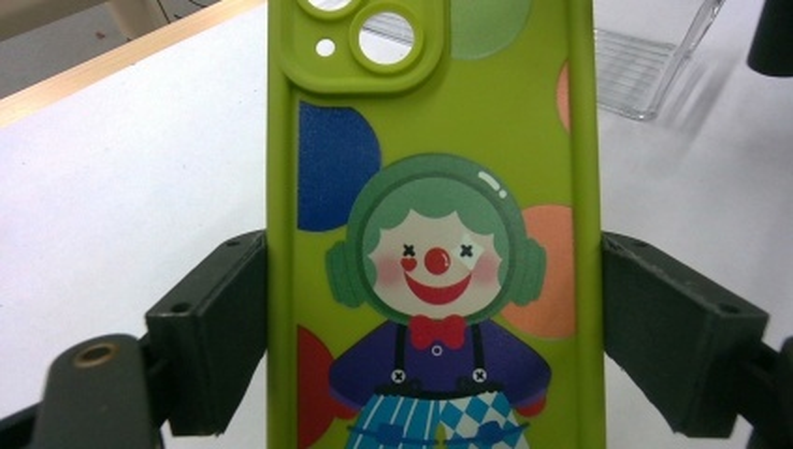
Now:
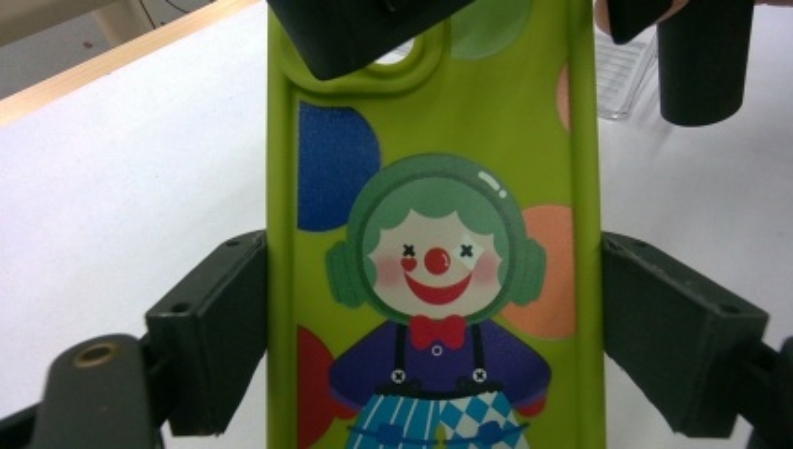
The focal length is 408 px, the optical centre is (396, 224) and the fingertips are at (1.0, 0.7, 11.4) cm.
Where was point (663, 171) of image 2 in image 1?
[691, 172]
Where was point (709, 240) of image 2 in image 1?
[739, 242]
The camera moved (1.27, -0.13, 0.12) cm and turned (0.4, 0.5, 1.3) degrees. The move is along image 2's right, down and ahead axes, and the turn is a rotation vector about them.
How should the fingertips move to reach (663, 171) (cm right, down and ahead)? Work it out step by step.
Same point in image 1: (691, 172)
Lens distortion: small
With the camera's turn undone = (691, 172) rotated by (-0.4, -0.5, -1.3) degrees = (684, 169)
Parallax in x = 684 - 663 = 21 px
Pixels from centre = 684 - 396 = 288 px
Depth = (focal length * move right - pixels from centre * move ahead) / parallax = (408 * 1.27 - 288 * 0.12) / 21 = (518.16 - 34.56) / 21 = 483.6 / 21 = 23.0 cm
Right of the camera ~ 15.2 cm
Down from the camera ~ -3.1 cm
Offset = (right, down, depth) - fingertips = (15.2, -3.1, 23.0) - (1.0, 0.7, 11.4) = (14.2, -3.8, 11.6) cm
Would the fingertips close on that exact spot? no
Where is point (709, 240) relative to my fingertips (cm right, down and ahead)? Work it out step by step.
Same point in image 1: (739, 242)
Lens distortion: small
With the camera's turn undone = (739, 242) rotated by (-0.4, -0.5, -1.3) degrees = (733, 237)
Parallax in x = 733 - 709 = 24 px
Pixels from centre = 733 - 396 = 337 px
Depth = (focal length * move right - pixels from centre * move ahead) / parallax = (408 * 1.27 - 337 * 0.12) / 24 = (518.16 - 40.44) / 24 = 477.72 / 24 = 19.9 cm
Right of the camera ~ 15.5 cm
Down from the camera ~ 0.8 cm
Offset = (right, down, depth) - fingertips = (15.5, 0.8, 19.9) - (1.0, 0.7, 11.4) = (14.5, 0.1, 8.5) cm
Would the fingertips close on that exact spot? no
